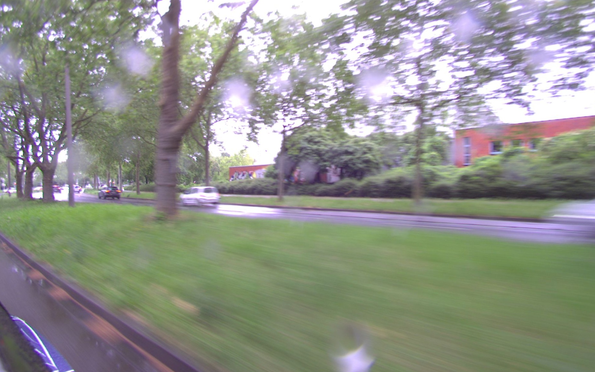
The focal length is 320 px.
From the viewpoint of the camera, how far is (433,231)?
6220mm

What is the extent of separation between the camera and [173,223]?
25.8 ft

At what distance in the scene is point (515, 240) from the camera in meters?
5.59

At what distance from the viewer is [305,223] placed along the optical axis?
8128mm

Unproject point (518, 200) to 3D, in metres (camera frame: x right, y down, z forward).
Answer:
(10.83, 0.70, 15.79)

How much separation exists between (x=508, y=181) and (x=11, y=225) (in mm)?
24012

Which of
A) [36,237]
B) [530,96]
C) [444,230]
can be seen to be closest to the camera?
[444,230]

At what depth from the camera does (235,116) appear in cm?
2991

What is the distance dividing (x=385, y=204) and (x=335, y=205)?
3107 millimetres

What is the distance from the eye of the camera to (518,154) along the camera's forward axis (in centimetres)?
2302

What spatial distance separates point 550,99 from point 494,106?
9.13 ft

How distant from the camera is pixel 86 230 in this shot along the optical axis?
724 centimetres

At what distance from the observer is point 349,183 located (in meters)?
27.6

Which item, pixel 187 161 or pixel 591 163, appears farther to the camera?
pixel 187 161

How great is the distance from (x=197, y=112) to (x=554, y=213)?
13.5 meters

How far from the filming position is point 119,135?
35.5 m

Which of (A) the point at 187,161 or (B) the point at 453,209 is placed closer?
(B) the point at 453,209

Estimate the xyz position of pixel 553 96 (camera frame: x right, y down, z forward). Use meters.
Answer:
(12.94, -4.42, 16.29)

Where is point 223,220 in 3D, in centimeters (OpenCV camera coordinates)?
(-184, 84, 797)

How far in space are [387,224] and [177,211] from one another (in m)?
5.67

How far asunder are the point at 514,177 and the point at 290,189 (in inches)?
748

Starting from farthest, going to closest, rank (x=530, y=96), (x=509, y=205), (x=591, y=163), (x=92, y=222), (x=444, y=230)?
1. (x=591, y=163)
2. (x=509, y=205)
3. (x=530, y=96)
4. (x=92, y=222)
5. (x=444, y=230)

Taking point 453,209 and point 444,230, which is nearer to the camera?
point 444,230
